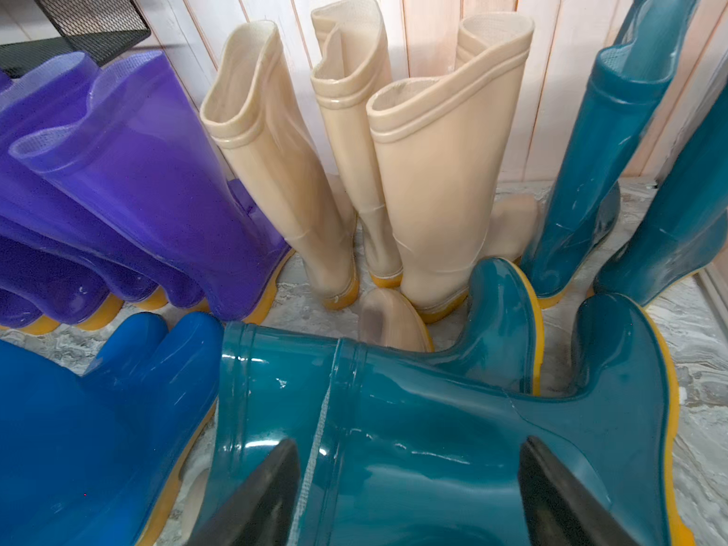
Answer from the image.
If you nudge a selection box from the end purple boot at <130, 160> to the blue boot at <677, 221> on this image using arrow keys, do you press left or right? Answer in JSON.

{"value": "right"}

Sliding the blue boot at <677, 221> straight sideways out of the frame, which way is the shorter trip, left or right? Answer in JSON.

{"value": "right"}

To spot the beige rain boot at <252, 120> near the beginning of an edge-to-edge sweep of the photo, should the sweep begin at the right or left edge? Answer in JSON.

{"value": "left"}

From the camera's angle, does the beige rain boot at <252, 120> head right if it's pushed away from the end purple boot at <130, 160>? Answer in JSON.

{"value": "yes"}

